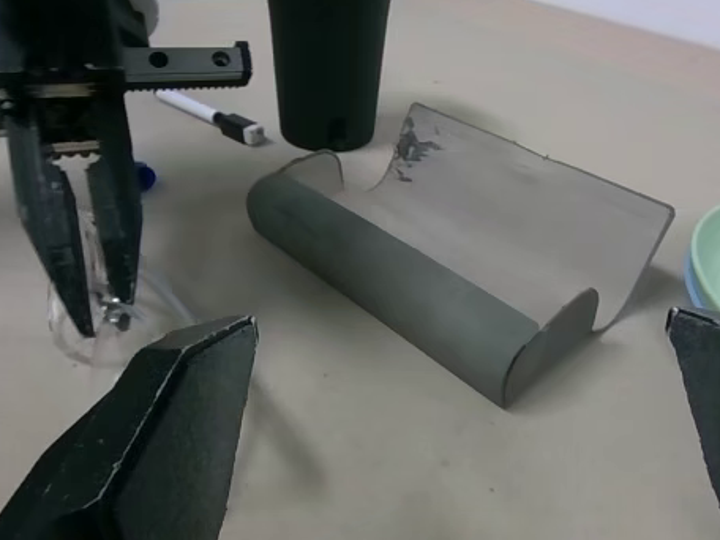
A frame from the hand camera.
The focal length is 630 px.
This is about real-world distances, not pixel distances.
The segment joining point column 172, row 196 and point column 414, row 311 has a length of 0.159 m.
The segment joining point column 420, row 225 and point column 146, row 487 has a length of 0.250 m.
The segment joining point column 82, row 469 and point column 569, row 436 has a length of 0.169 m.
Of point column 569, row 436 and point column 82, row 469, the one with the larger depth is point column 569, row 436.
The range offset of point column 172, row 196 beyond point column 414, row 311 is 0.098 m.
